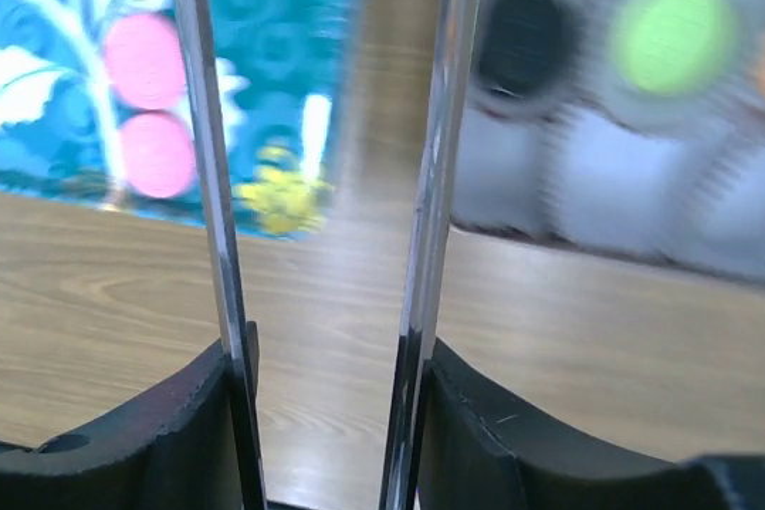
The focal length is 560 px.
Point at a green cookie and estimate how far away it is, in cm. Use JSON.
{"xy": [676, 33], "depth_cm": 22.7}
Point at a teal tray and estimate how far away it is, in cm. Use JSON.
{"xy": [31, 83], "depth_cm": 29.1}
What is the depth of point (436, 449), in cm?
9.9
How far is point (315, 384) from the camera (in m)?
0.342
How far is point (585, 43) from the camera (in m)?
0.232
